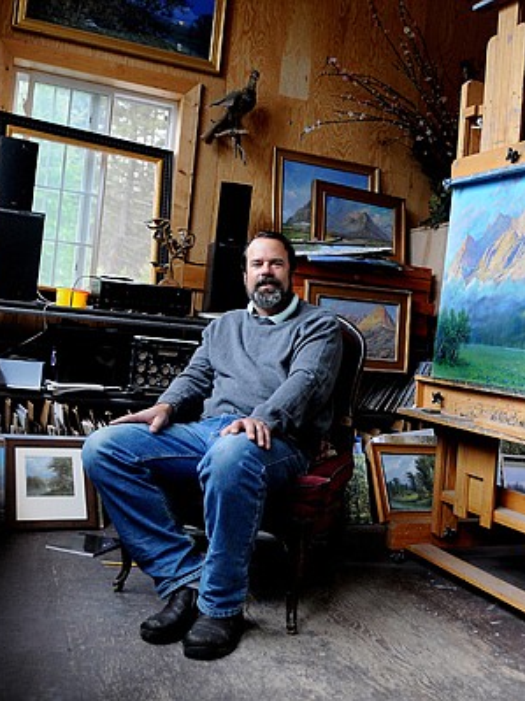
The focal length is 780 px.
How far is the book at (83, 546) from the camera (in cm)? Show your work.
Opposite edges: (45, 545), (120, 545)
Real size ≈ 27.9 cm
Size in pixels = 120 − 45 = 75 px
Distance = focal length × real size / size in pixels = 780 × 27.9 / 75 = 290.2 cm
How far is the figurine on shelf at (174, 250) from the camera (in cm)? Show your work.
Opposite edges: (163, 217), (163, 282)
Real size ≈ 33.4 cm
Size in pixels = 282 − 217 = 65 px
Distance = focal length × real size / size in pixels = 780 × 33.4 / 65 = 400.8 cm
